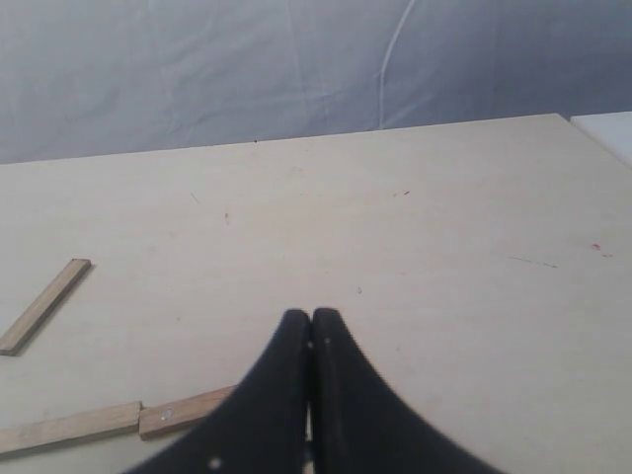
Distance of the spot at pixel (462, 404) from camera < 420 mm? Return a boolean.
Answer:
true
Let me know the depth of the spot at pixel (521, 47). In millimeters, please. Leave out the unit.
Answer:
755
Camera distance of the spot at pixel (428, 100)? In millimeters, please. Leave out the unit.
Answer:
794
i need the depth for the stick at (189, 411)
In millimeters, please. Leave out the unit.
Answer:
318
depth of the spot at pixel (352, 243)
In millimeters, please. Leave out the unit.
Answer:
463
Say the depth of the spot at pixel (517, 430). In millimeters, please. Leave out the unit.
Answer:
295
